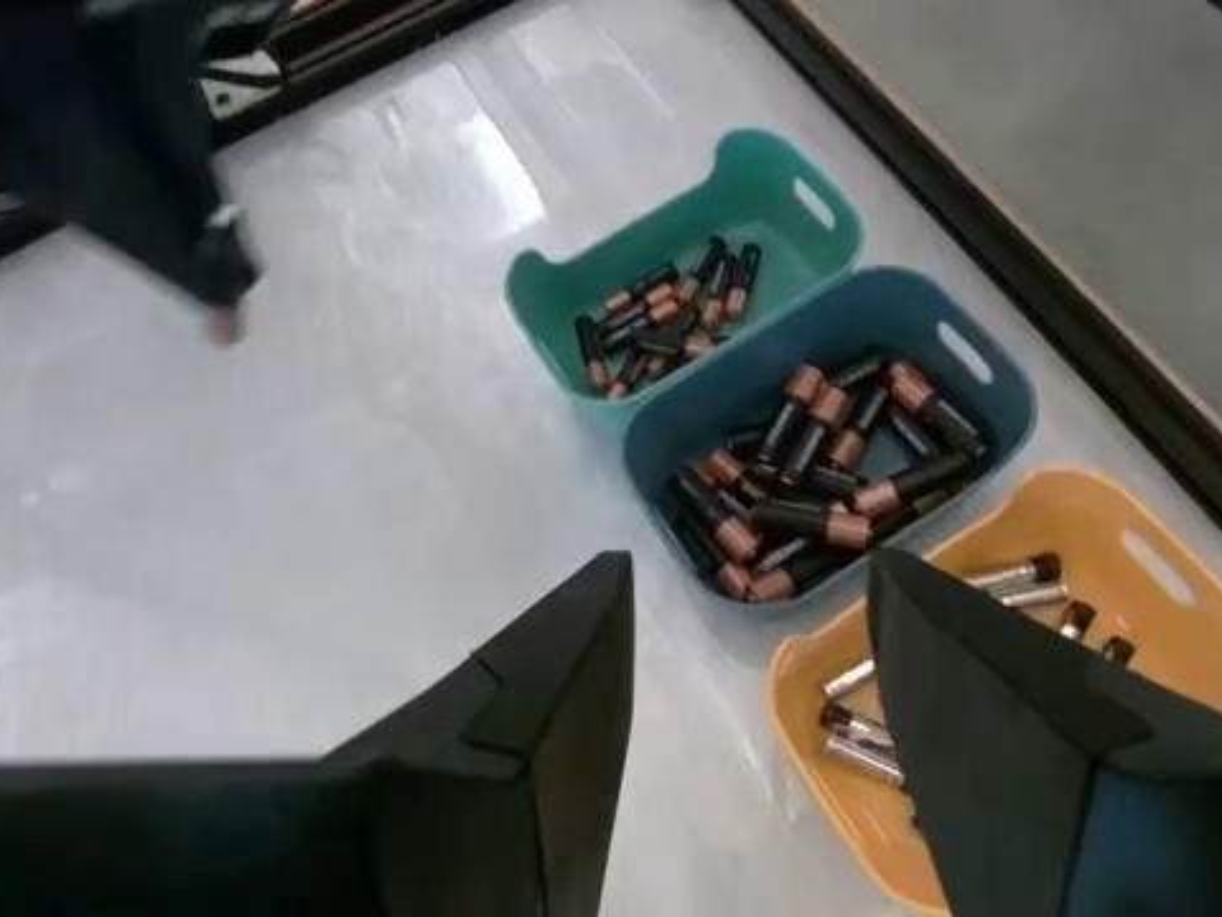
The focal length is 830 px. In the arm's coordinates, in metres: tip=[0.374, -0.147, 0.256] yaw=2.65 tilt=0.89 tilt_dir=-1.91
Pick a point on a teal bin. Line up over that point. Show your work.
Teal bin: pixel (665, 268)
Spot straight below the gripper: (812, 790)
Offset right in the image ≈ -0.058 m
Offset up in the image ≈ 0.257 m
Image right, in the arm's axes = (cos(yaw), sin(yaw)) = (cos(2.65), sin(2.65)) = (-0.882, 0.472)
Image up, in the arm's axes = (-sin(yaw), cos(yaw)) = (-0.472, -0.882)
Move = offset right × image right + offset up × image up = -0.058 × (-0.882, 0.472) + 0.257 × (-0.472, -0.882) = (-0.070, -0.254) m
New position = tip + move = (0.374, -0.147) + (-0.070, -0.254) = (0.304, -0.401) m
Length of the move = √((-0.070)² + (-0.254)²) = 0.263 m
Lined up before the move (within 0.02 m)? 0.263 ≥ 0.02, so no
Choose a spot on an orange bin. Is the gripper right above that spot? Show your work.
Orange bin: pixel (1179, 650)
Spot straight below the gripper: (812, 790)
Offset right in the image ≈ 0.136 m
Offset up in the image ≈ 0.048 m
Image right, in the arm's axes = (cos(yaw), sin(yaw)) = (cos(2.65), sin(2.65)) = (-0.882, 0.472)
Image up, in the arm's axes = (-sin(yaw), cos(yaw)) = (-0.472, -0.882)
Move = offset right × image right + offset up × image up = 0.136 × (-0.882, 0.472) + 0.048 × (-0.472, -0.882) = (-0.143, 0.022) m
New position = tip + move = (0.374, -0.147) + (-0.143, 0.022) = (0.231, -0.125) m
Length of the move = √((-0.143)² + 0.022²) = 0.145 m
Lined up (within 0.02 m)? 0.145 ≥ 0.02, so no
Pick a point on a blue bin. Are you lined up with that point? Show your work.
Blue bin: pixel (843, 436)
Spot straight below the gripper: (812, 790)
Offset right in the image ≈ 0.024 m
Offset up in the image ≈ 0.151 m
Image right, in the arm's axes = (cos(yaw), sin(yaw)) = (cos(2.65), sin(2.65)) = (-0.882, 0.472)
Image up, in the arm's axes = (-sin(yaw), cos(yaw)) = (-0.472, -0.882)
Move = offset right × image right + offset up × image up = 0.024 × (-0.882, 0.472) + 0.151 × (-0.472, -0.882) = (-0.092, -0.122) m
New position = tip + move = (0.374, -0.147) + (-0.092, -0.122) = (0.282, -0.269) m
Length of the move = √((-0.092)² + (-0.122)²) = 0.153 m
Lined up (within 0.02 m)? 0.153 ≥ 0.02, so no
